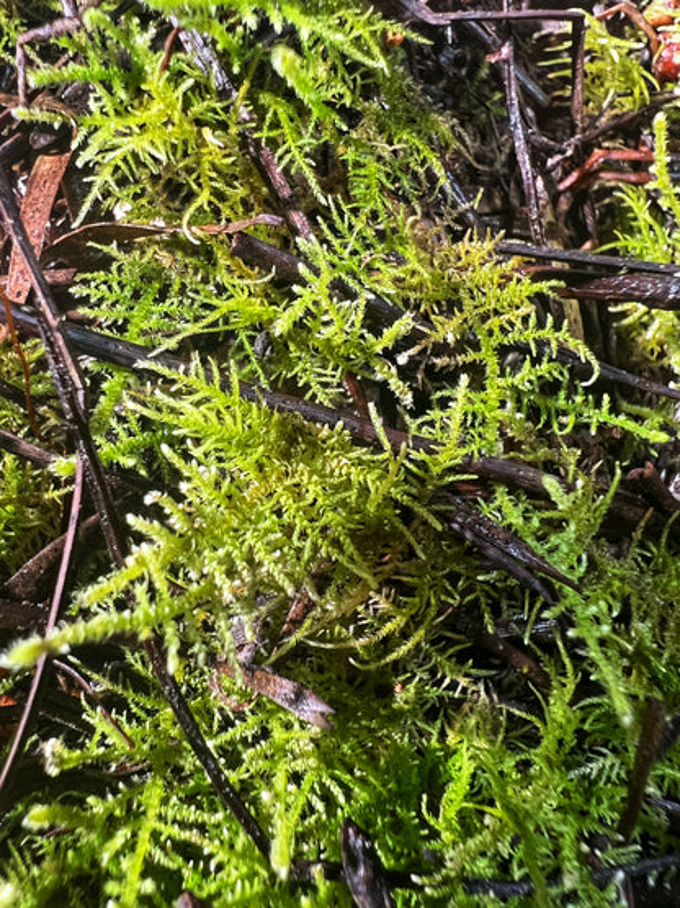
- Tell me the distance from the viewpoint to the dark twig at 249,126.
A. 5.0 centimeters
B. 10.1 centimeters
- B. 10.1 centimeters
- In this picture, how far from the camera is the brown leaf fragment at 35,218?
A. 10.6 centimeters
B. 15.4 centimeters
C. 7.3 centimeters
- A. 10.6 centimeters
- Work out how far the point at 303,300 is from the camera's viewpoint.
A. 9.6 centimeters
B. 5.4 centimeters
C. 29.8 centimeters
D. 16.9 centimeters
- A. 9.6 centimeters
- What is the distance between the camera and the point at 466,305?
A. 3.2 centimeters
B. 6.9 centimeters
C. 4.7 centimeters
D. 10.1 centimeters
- D. 10.1 centimeters
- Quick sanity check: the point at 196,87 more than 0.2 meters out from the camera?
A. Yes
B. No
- B. No
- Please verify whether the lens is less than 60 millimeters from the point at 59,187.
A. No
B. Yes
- A. No
